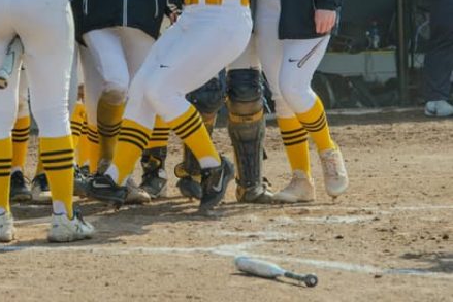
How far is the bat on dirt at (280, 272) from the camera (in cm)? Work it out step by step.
Edge pixels: (234, 263), (318, 282)
Physical size ≈ 33.9 cm
Size in the image = √((318 - 234)² + (282 - 263)²) = 86 px
Focal length ≈ 2910 px
Distance from the camera = focal length · physical size / size in the image = 2910 · 33.9 / 86 = 1147.1 cm
